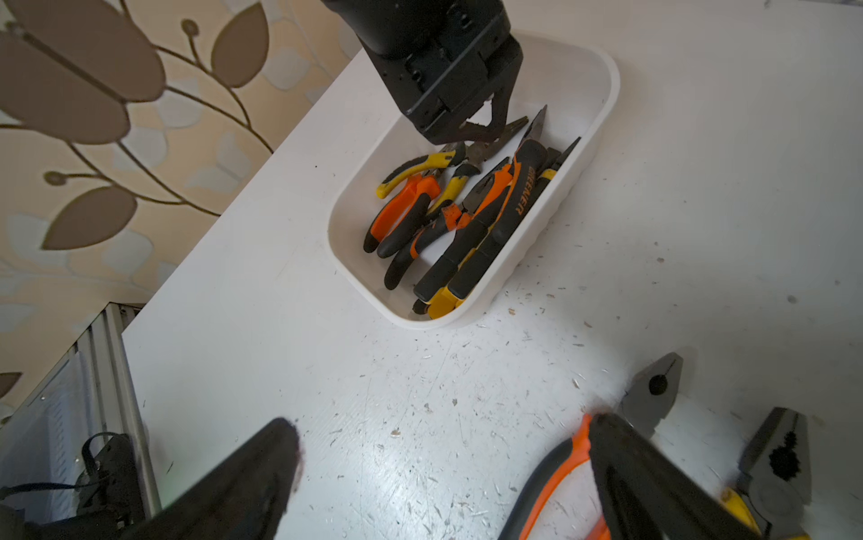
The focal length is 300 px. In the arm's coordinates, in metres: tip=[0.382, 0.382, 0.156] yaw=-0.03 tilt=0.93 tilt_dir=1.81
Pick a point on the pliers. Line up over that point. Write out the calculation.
Pliers: pixel (768, 497)
Spot straight below the gripper: (506, 422)
Error right in the picture ≈ 0.131 m
Error up in the picture ≈ -0.031 m
Picture right, in the arm's axes = (cos(yaw), sin(yaw)) = (cos(-0.03), sin(-0.03)) = (1.000, -0.030)
Picture up, in the arm's axes = (-sin(yaw), cos(yaw)) = (0.030, 1.000)
Move = error right · picture right + error up · picture up = 0.131 · (1.000, -0.030) + (-0.031) · (0.030, 1.000) = (0.130, -0.035) m
New position = tip + move = (0.382, 0.382) + (0.130, -0.035) = (0.512, 0.347) m
Length of the move = √(0.130² + (-0.035)²) = 0.135 m
Lined up before the move (within 0.02 m)? 0.135 ≥ 0.02, so no
